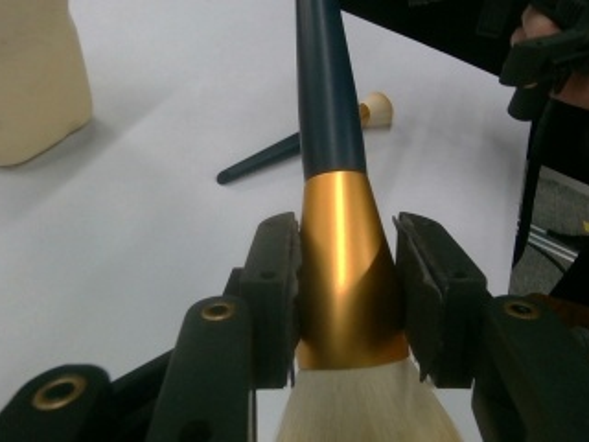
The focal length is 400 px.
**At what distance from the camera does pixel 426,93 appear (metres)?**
Somewhere near 0.41 metres.

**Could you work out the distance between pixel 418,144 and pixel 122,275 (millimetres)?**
The distance is about 264 millimetres.

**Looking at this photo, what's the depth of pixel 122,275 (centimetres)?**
It's about 23 centimetres away.

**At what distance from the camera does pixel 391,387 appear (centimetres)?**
That's 7 centimetres.

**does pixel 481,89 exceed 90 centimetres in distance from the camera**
no

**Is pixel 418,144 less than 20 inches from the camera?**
yes

